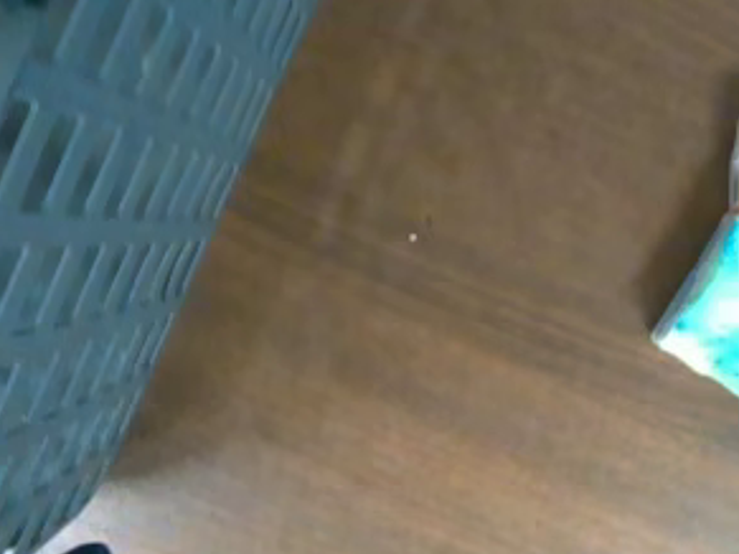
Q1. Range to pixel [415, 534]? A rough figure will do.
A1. About 424 mm.

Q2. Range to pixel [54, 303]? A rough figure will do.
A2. About 274 mm.

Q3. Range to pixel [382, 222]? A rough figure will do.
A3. About 424 mm.

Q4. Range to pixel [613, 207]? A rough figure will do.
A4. About 403 mm.

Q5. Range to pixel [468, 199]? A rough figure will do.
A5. About 416 mm.

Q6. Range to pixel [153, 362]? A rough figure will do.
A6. About 436 mm.

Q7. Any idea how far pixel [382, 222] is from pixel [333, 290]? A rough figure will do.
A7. About 42 mm.

